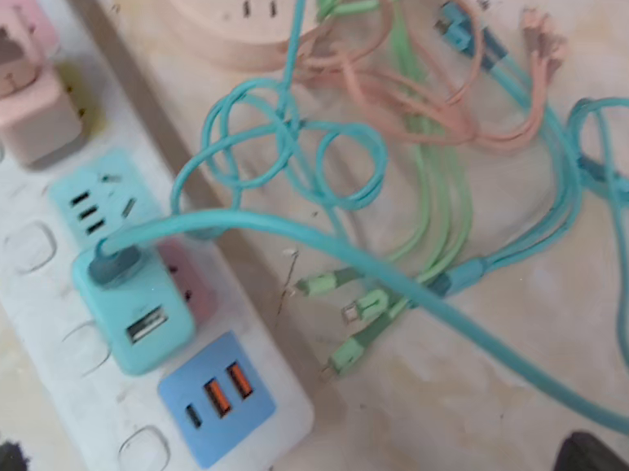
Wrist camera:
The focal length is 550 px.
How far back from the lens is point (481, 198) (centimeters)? Looks like 29.1 cm.
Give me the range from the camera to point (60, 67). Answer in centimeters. Somewhere near 22.1 cm.
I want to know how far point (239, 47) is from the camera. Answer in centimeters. Estimated at 24.6 cm.
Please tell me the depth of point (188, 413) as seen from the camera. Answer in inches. Depth: 8.5 in.
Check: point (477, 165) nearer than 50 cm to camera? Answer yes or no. yes
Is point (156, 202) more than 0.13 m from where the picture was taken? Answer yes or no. yes
